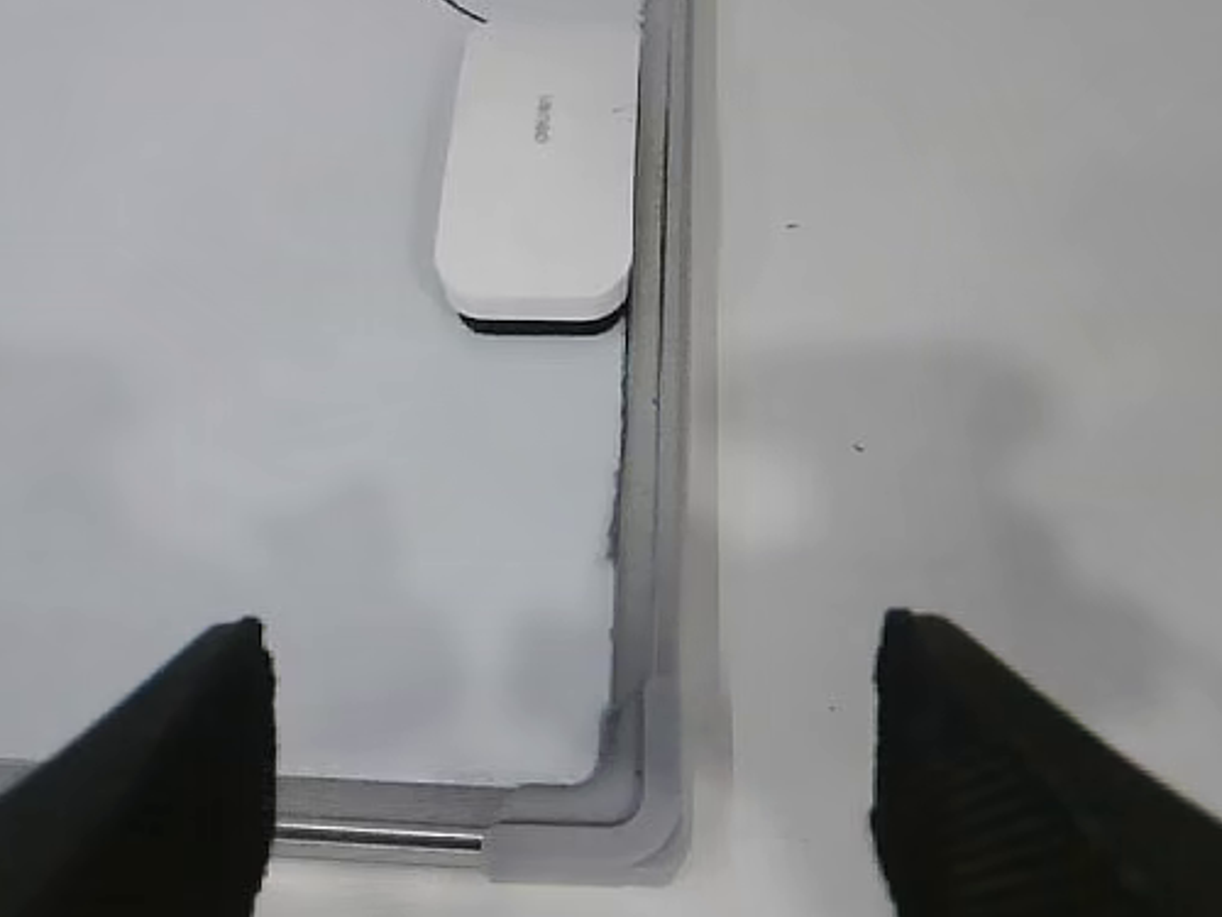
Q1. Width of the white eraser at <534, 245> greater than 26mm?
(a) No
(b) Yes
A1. (b)

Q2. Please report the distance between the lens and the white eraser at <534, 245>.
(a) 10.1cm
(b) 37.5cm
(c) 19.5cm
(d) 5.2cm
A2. (b)

